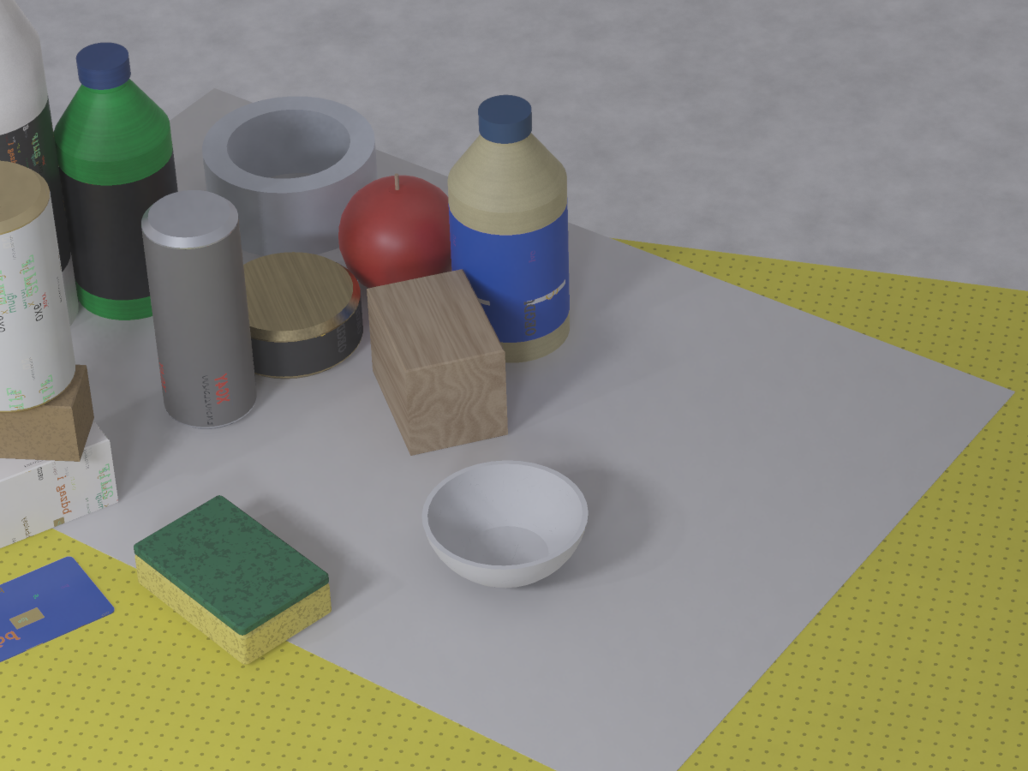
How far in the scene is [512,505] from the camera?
5.415ft

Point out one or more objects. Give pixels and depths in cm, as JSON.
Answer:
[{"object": "block", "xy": [438, 361], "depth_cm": 167.1}]

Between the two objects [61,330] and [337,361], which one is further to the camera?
[337,361]

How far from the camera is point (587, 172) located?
3538mm

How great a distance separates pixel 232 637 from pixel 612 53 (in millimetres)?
2252

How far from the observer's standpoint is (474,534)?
1643 millimetres

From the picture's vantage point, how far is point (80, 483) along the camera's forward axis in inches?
65.21

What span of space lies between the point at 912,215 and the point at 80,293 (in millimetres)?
1789

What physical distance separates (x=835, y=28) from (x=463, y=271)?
2111mm

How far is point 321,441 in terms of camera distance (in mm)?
1716

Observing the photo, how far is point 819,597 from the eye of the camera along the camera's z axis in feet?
5.260

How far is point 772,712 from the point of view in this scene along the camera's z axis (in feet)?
5.046

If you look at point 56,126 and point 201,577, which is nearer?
point 201,577

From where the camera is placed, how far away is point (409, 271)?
178.3 centimetres

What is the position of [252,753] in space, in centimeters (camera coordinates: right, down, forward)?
(-13.1, 18.5, 152.5)

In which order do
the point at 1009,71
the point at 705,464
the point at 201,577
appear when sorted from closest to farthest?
the point at 201,577, the point at 705,464, the point at 1009,71

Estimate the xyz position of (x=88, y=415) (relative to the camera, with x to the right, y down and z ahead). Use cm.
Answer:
(-23.1, 1.6, 165.1)

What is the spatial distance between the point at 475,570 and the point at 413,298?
0.659 feet
